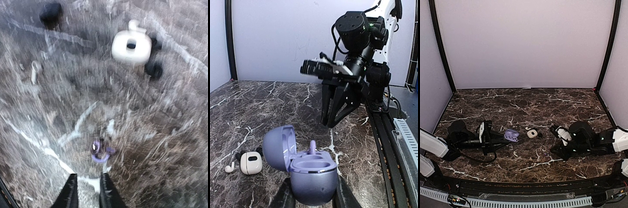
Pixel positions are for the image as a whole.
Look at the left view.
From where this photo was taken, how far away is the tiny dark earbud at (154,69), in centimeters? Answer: Looks like 18.0 cm.
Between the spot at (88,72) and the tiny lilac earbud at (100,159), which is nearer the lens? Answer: The tiny lilac earbud at (100,159) is the nearer one.
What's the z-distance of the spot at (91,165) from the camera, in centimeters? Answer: Somewhere near 16.2 cm.
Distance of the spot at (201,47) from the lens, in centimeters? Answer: Its depth is about 19.7 cm.
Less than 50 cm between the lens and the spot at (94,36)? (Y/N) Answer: Y.
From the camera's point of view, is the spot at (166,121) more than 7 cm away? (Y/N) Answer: Y.
